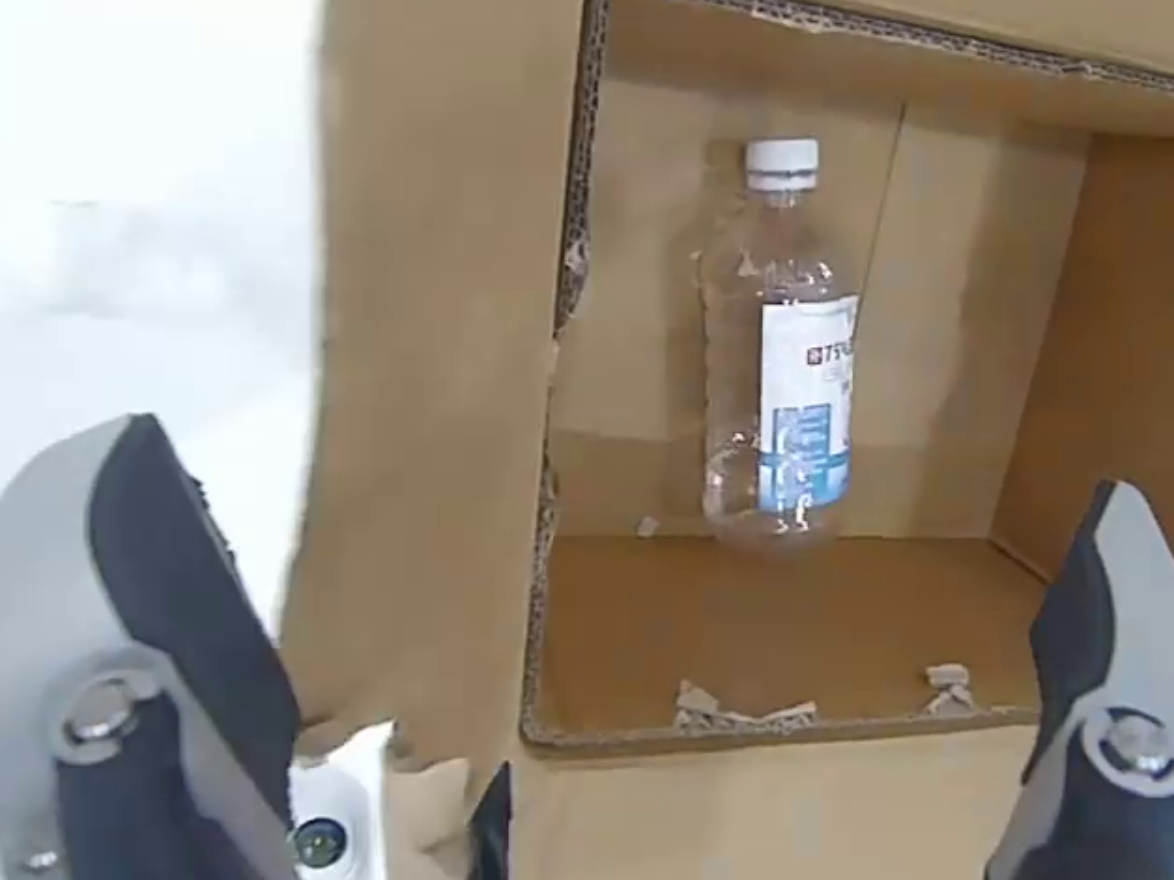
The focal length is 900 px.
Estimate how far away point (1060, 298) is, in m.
0.462
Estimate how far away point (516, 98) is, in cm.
17.7
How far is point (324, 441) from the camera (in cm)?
13.4
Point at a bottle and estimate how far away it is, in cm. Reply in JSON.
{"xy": [776, 292], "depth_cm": 37.4}
